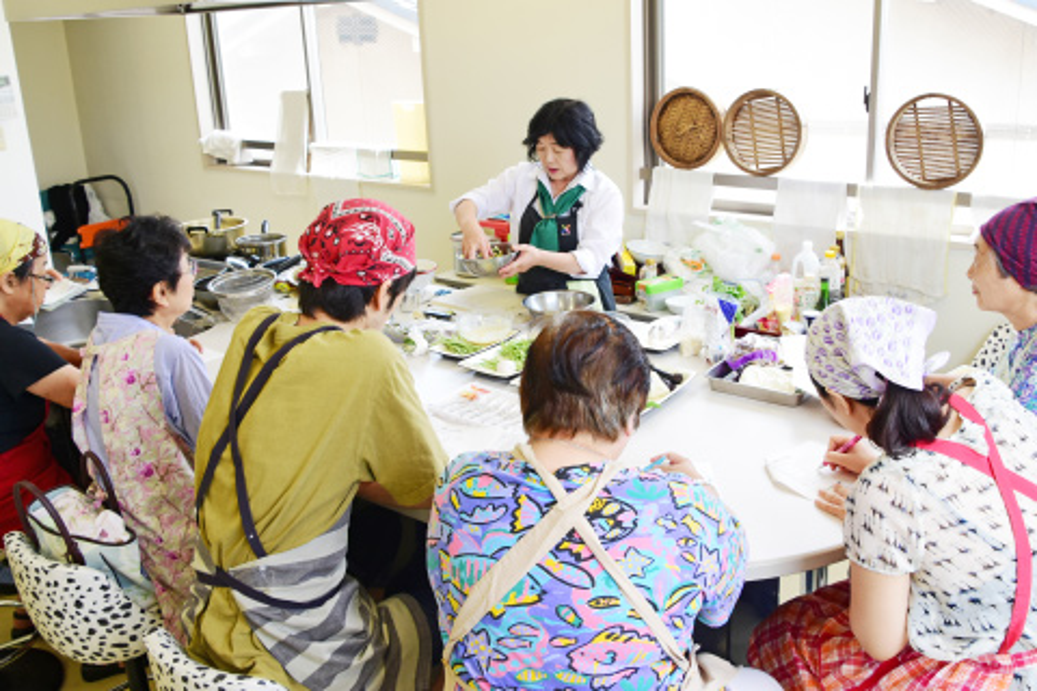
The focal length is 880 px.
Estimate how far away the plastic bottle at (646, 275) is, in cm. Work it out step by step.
Edge pixels: (654, 258), (637, 299)
True span: about 18.9 cm
Span in the image = sqrt((654 - 637)^2 + (299 - 258)^2) = 44 px
Depth = focal length * true span / span in the image = 880 * 18.9 / 44 = 378.0 cm
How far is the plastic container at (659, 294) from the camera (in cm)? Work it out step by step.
Edge pixels: (635, 285), (684, 285)
True span: about 19.3 cm
Span in the image = 684 - 635 = 49 px
Depth = focal length * true span / span in the image = 880 * 19.3 / 49 = 346.6 cm
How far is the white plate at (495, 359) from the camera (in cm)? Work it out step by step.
Edge pixels: (460, 365), (530, 343)
True span: about 21.8 cm
Span in the image = sqrt((530 - 460)^2 + (365 - 343)^2) = 73 px
Depth = focal length * true span / span in the image = 880 * 21.8 / 73 = 262.8 cm
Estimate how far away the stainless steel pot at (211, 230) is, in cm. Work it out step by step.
Edge pixels: (182, 224), (247, 224)
True span: about 27.7 cm
Span in the image = 247 - 182 = 65 px
Depth = focal length * true span / span in the image = 880 * 27.7 / 65 = 375.0 cm
